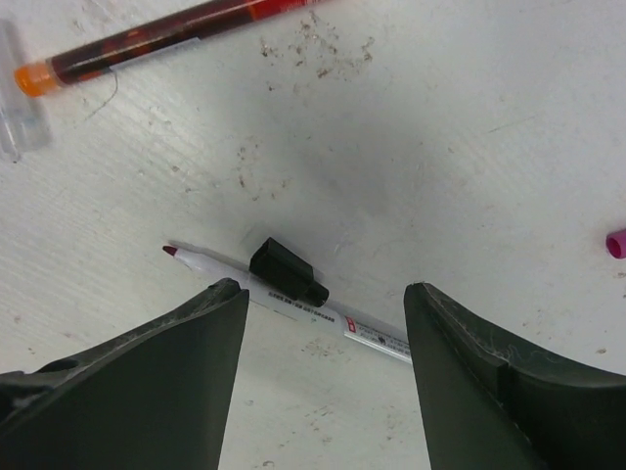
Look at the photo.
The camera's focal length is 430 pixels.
### does the surface at (x=408, y=166) sit further than 110 mm away from the lens
A: Yes B: No
A

### How much distance separates the camera from the surface at (x=386, y=293)?
A: 19 mm B: 87 mm C: 187 mm D: 41 mm
C

### Which is at a greater distance from the camera, the surface at (x=96, y=281) or the surface at (x=180, y=360)?
A: the surface at (x=180, y=360) B: the surface at (x=96, y=281)
B

### The surface at (x=210, y=78) and the surface at (x=204, y=244): which is further from the camera?
A: the surface at (x=210, y=78) B: the surface at (x=204, y=244)
B

### How far does the camera sit from the surface at (x=84, y=181)?
A: 157 mm B: 1610 mm C: 742 mm D: 342 mm
A

### Compute the norm of the vector from the surface at (x=96, y=281) to the surface at (x=210, y=78).
A: 183 mm B: 356 mm C: 49 mm D: 94 mm
D

### Give me the direct distance from the surface at (x=180, y=360) to the surface at (x=204, y=244).
A: 88 mm B: 192 mm
A

